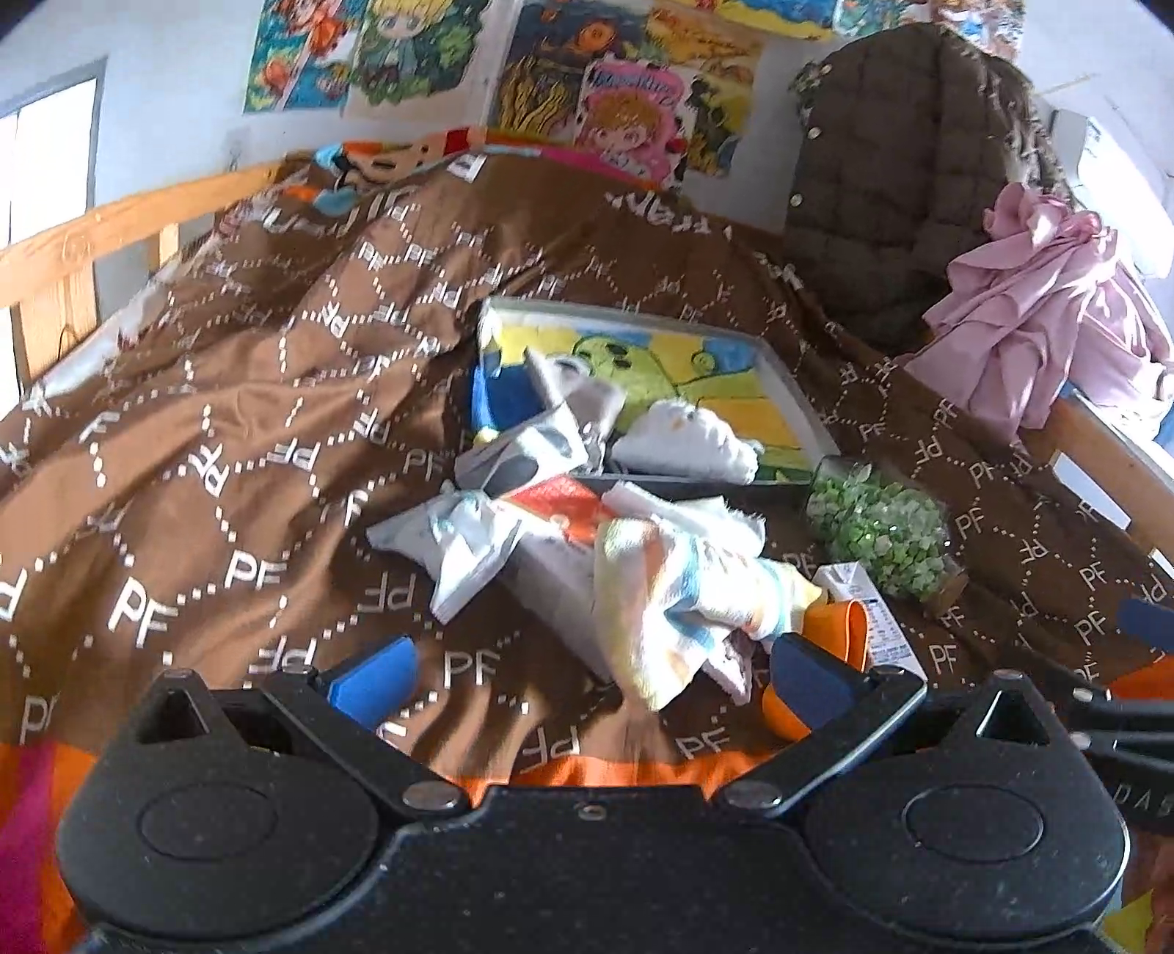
### For someone being photographed and looking back at this camera, is the small carton near (874, 610) on their left or right?
Left

### To approach the small carton near (874, 610), should a gripper at the image's centre head right or left in the picture?
Right

